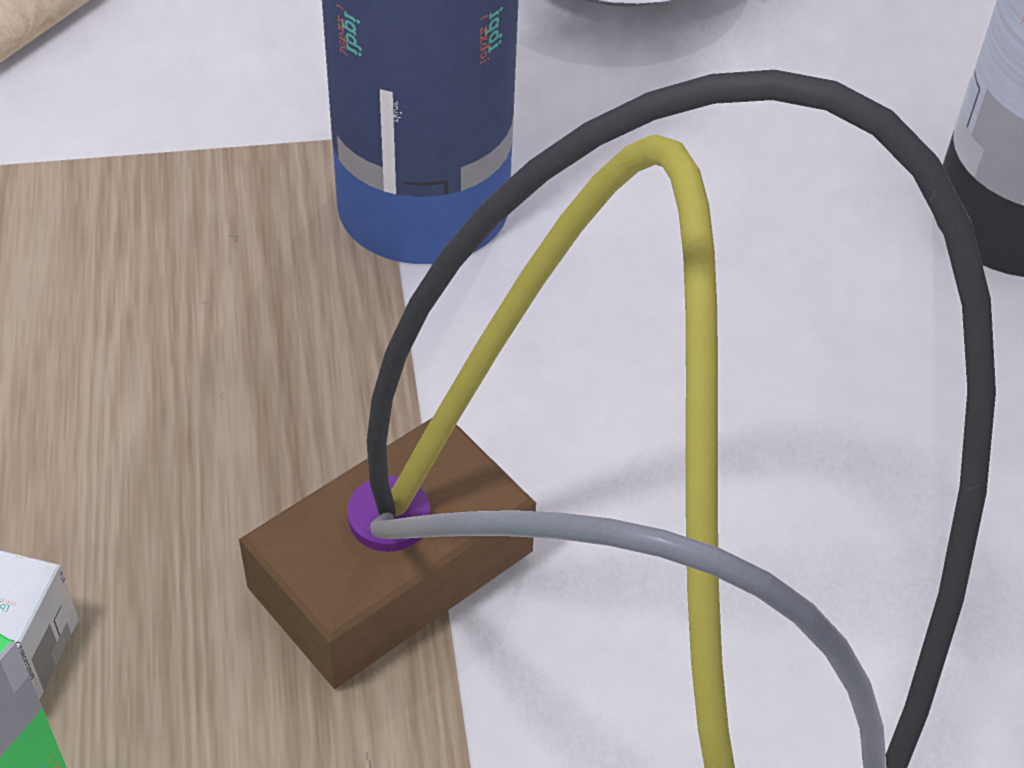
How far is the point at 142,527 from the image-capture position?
0.60 metres

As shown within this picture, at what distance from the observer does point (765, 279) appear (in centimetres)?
69.4

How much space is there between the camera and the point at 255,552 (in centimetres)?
55.7

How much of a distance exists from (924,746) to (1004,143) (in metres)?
0.25

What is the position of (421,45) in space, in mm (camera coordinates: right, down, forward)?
(-33, -125, 600)

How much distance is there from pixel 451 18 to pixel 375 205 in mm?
104

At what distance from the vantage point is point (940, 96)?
0.77 metres

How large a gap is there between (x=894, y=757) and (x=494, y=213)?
0.17m

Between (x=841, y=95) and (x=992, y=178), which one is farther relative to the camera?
(x=992, y=178)

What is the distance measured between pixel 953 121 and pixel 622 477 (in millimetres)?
266

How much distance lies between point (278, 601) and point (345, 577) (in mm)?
28

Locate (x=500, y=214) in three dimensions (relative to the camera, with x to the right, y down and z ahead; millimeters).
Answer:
(-3, -40, 385)

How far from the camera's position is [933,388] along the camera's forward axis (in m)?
0.66

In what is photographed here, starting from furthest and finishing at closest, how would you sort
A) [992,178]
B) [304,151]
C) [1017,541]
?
[304,151], [992,178], [1017,541]

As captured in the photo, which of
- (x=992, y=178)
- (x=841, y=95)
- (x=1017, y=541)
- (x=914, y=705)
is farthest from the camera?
(x=992, y=178)

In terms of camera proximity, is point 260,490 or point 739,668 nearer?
point 739,668

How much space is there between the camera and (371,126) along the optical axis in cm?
63.7

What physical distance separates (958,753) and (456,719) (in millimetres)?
172

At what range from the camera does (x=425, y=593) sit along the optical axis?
56.2cm

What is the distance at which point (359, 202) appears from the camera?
0.68 metres

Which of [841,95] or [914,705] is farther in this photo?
[914,705]

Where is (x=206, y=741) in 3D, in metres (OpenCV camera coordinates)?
(-0.103, 0.121, 0.550)

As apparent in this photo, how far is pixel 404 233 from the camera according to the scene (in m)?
0.68
